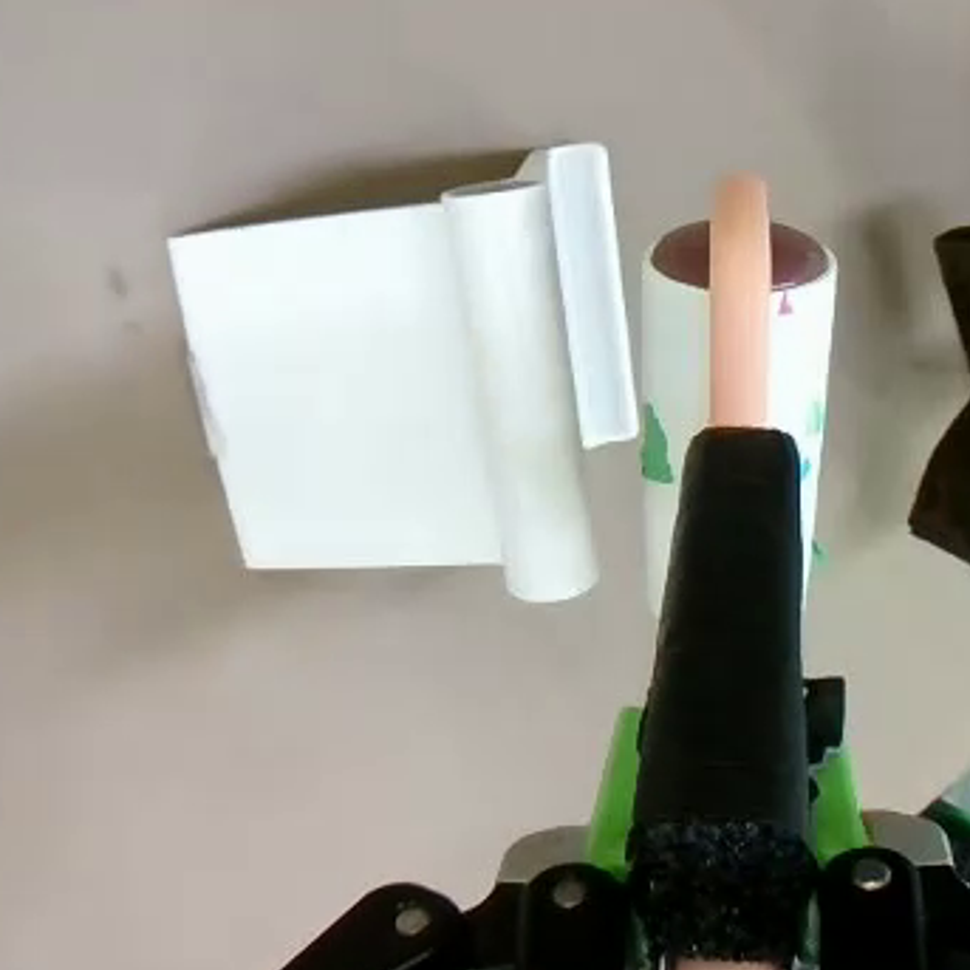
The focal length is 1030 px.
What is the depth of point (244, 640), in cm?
30.3
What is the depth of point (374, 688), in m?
0.34
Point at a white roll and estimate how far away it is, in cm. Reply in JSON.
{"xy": [501, 233], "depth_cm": 23.3}
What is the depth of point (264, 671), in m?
0.31
